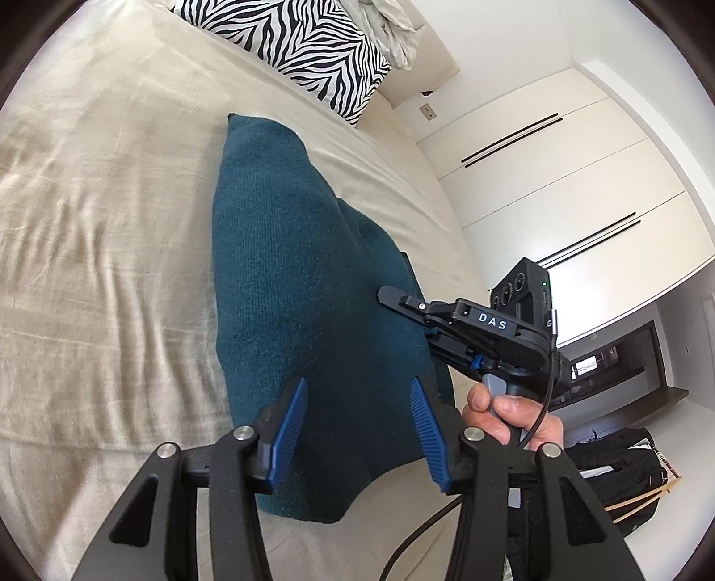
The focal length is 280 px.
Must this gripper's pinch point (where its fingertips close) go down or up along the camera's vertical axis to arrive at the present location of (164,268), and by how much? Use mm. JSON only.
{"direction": "up", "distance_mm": 59}

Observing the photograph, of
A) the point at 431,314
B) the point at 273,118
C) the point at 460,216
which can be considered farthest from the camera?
the point at 460,216

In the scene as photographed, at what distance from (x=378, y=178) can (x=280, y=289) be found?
18.24 inches

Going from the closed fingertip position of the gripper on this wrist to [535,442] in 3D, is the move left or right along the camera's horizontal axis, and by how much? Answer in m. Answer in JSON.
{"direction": "right", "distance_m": 0.140}

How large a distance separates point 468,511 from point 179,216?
0.735 feet

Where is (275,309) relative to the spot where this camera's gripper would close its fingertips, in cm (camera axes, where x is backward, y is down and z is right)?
(-0.6, -3.3, -4.1)

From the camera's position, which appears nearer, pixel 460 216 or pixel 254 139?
pixel 254 139

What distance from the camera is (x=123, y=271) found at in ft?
0.383

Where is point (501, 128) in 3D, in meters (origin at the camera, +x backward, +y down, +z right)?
(-1.640, -1.453, 1.173)

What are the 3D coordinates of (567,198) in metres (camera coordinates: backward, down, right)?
(-1.328, -0.731, 1.420)

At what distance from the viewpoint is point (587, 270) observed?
4.103 feet

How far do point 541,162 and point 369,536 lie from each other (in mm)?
2221

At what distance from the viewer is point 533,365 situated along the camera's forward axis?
0.558ft

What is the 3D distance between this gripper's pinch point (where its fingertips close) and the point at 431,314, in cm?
10.2

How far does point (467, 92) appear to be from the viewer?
1621 mm

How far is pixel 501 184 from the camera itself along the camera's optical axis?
65.78 inches

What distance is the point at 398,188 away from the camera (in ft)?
1.992

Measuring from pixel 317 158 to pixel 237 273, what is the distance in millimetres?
295

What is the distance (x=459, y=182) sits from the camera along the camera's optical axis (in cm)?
190.3

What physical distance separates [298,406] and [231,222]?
0.121 m

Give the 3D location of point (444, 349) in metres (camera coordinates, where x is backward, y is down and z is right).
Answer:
(-0.236, 0.039, 0.079)

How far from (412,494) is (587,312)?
1.709 m

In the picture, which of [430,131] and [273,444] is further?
[430,131]

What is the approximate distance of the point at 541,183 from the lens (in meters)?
1.451

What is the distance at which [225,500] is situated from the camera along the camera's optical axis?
4.7 cm

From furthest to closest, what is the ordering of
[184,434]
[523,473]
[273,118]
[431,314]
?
[273,118], [431,314], [184,434], [523,473]

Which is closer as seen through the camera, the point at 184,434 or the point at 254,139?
the point at 184,434
